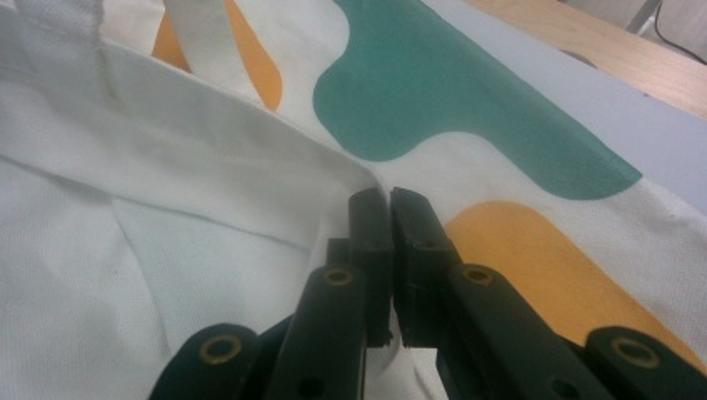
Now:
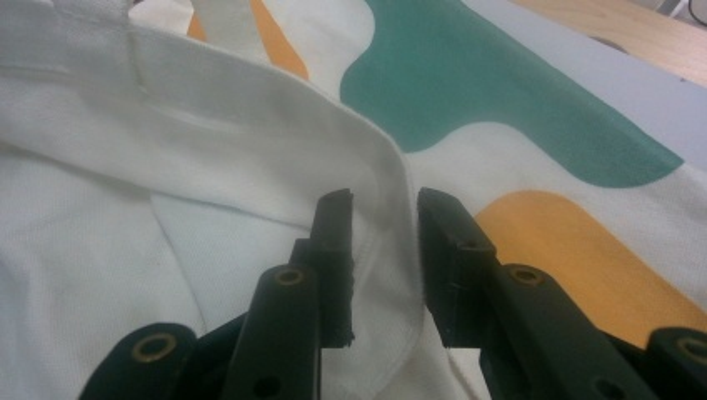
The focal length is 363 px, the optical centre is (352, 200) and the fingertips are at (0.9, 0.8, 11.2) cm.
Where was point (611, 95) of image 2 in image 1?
[579, 108]
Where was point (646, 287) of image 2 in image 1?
[606, 297]
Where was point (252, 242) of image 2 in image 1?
[221, 250]
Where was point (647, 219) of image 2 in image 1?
[610, 231]
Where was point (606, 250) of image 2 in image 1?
[571, 261]
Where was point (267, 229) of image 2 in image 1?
[237, 238]
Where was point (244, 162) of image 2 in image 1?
[216, 178]
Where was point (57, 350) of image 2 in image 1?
out of view
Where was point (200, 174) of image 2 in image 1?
[171, 184]
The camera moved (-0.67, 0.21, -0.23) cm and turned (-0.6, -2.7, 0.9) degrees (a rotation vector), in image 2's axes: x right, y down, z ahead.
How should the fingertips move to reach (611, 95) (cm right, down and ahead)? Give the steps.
Same point in image 1: (579, 108)
Lens distortion: small
Corrected for the turn = (579, 108) rotated by (0.6, 2.7, -0.9) degrees = (603, 97)
Disparity in x = 603 - 611 = -8 px, too small to triangulate
Depth ≈ 21.4 cm
Right of the camera ≈ 15.5 cm
Down from the camera ≈ -6.3 cm
Offset = (right, down, depth) - fingertips = (15.5, -6.3, 21.4) - (0.9, 0.8, 11.2) = (14.6, -7.1, 10.2) cm
Is that point where the fingertips would close? no
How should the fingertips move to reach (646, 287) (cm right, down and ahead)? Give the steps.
Same point in image 1: (606, 297)
Lens distortion: small
Corrected for the turn = (606, 297) rotated by (0.6, 2.7, -0.9) degrees = (633, 292)
Disparity in x = 633 - 646 = -13 px
Pixels from centre = 633 - 352 = 281 px
Depth = (focal length · move right - pixels from centre · move ahead) / disparity = (363 · (-0.67) - 281 · (-0.23)) / (-13) = (-243.21 - (-64.63)) / (-13) = -178.58 / (-13) = 13.7 cm
Right of the camera = (x - centre x) · depth / focal length = (646 - 352) · 13.7 / 363 = 11.1 cm
Down from the camera = (y - centre y) · depth / focal length = (287 - 200) · 13.7 / 363 = 3.3 cm
Offset = (right, down, depth) - fingertips = (11.1, 3.3, 13.7) - (0.9, 0.8, 11.2) = (10.2, 2.5, 2.5) cm
Is that point where the fingertips would close? no
